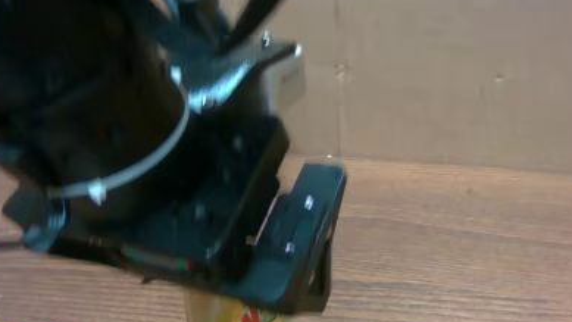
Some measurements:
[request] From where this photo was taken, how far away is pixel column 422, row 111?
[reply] approx. 59.2 centimeters
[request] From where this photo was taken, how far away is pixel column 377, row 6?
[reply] approx. 56.4 centimeters
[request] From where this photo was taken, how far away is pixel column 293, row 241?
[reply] approx. 17.2 centimeters
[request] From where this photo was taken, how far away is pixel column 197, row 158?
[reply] approx. 17.3 centimeters
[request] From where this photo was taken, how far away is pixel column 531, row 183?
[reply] approx. 54.3 centimeters
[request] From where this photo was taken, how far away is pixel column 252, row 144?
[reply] approx. 17.9 centimeters
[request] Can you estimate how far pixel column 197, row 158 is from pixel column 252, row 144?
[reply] approx. 2.0 centimeters
